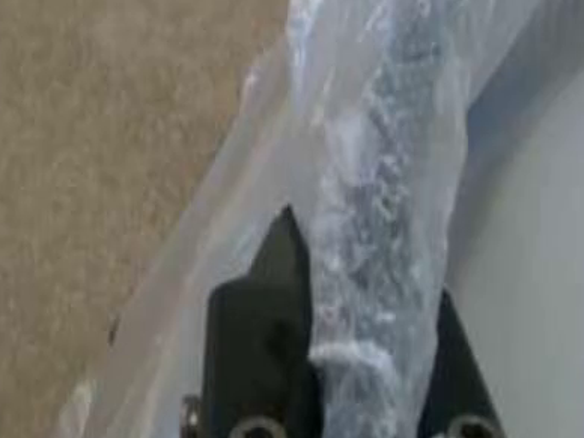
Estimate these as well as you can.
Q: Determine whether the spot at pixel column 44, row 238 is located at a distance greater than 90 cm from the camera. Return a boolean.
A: False
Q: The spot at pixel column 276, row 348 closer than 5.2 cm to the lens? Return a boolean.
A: False
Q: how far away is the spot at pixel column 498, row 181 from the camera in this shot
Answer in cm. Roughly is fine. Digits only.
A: 18
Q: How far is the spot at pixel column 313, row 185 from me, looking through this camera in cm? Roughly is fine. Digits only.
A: 12
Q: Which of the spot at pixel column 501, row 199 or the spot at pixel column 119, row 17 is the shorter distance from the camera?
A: spot at pixel column 501, row 199
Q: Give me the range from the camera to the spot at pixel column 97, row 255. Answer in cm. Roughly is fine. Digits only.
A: 47
